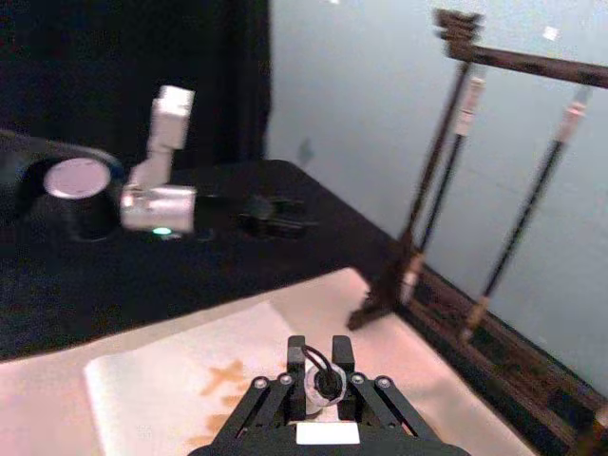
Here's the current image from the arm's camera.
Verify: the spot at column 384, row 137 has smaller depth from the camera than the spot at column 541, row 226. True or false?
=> false
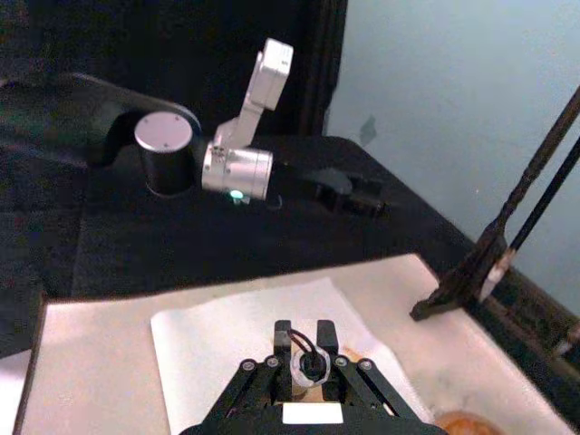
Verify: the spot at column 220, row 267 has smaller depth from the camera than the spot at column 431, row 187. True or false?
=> true
